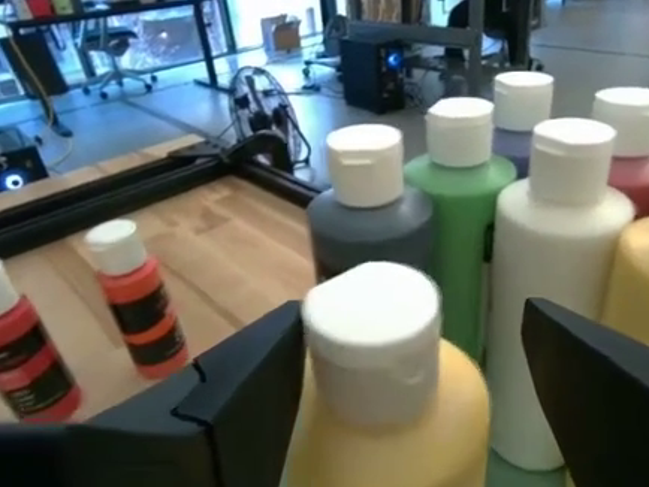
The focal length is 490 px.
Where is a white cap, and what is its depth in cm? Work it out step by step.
Position in the image: (371, 309)
Opposite edges: (368, 264), (378, 425)
Size in the image = √((378 - 368)² + (425 - 264)²) = 161 px
Actual size ≈ 3.2 cm
Depth = focal length × actual size / size in the image = 490 × 3.2 / 161 = 9.7 cm
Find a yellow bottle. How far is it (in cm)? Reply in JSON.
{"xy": [391, 439], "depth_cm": 9.5}
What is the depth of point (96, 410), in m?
0.28
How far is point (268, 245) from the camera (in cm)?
43.1
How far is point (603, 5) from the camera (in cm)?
541.0
